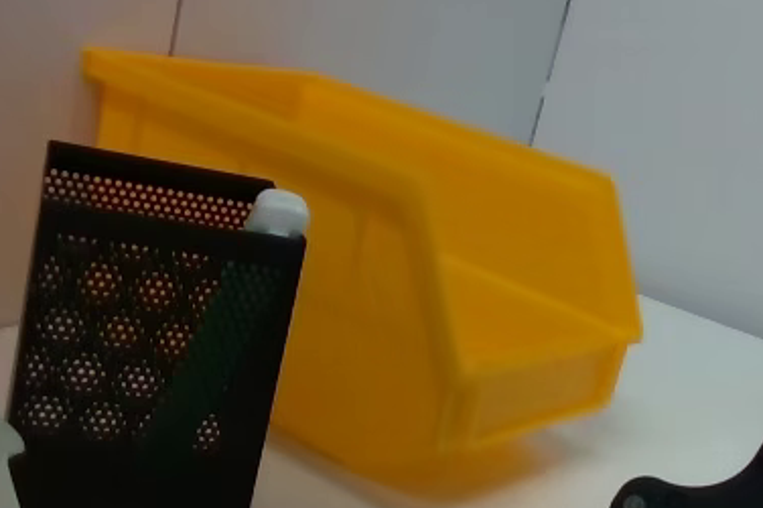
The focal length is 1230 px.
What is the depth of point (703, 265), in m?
0.90
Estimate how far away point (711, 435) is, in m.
0.63
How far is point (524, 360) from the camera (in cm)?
46.0
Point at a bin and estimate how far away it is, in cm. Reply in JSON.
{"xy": [406, 275], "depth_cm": 43.5}
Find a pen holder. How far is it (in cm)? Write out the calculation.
Location: (159, 305)
Edges: (19, 350), (274, 389)
Apparent size = √((274 − 19)² + (389 − 350)²) = 258 px
Actual size ≈ 6.9 cm
Distance = focal length × actual size / apparent size = 1230 × 6.9 / 258 = 32.9 cm
